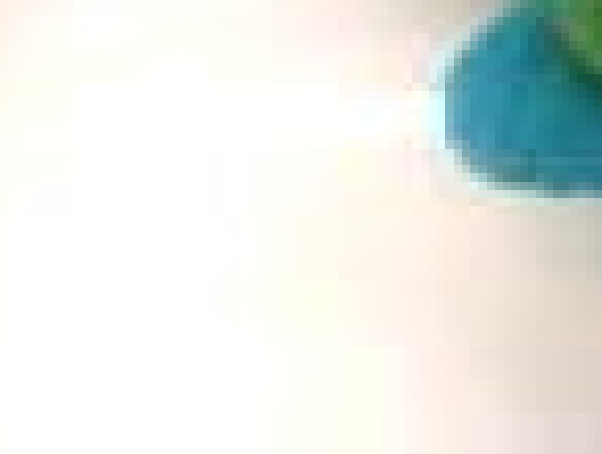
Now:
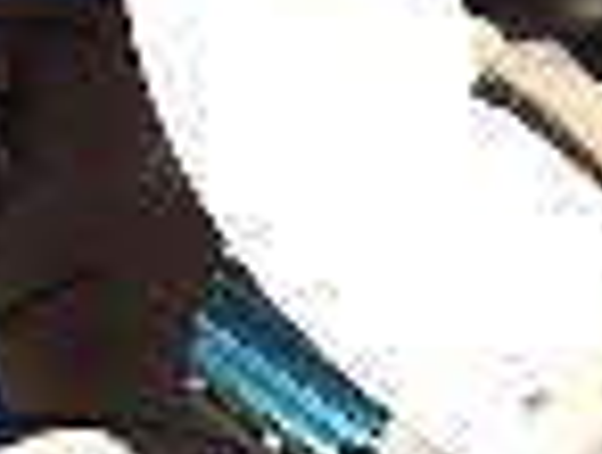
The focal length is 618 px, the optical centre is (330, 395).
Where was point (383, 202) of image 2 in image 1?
out of view
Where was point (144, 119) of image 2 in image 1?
hidden
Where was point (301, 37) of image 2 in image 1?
out of view
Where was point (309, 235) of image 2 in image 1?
out of view
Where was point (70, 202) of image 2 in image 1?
out of view
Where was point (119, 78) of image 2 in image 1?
hidden
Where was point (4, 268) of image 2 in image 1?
out of view
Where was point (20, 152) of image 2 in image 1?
out of view
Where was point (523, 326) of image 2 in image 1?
out of view
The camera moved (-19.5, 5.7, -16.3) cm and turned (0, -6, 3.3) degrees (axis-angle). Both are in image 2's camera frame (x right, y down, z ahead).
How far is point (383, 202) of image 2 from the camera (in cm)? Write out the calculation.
Match in image 1: out of view, so can't triangulate
Depth by eye ≈ 37.4 cm
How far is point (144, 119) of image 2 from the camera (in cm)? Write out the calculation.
Match in image 1: hidden, so can't triangulate
Depth by eye ≈ 182.0 cm
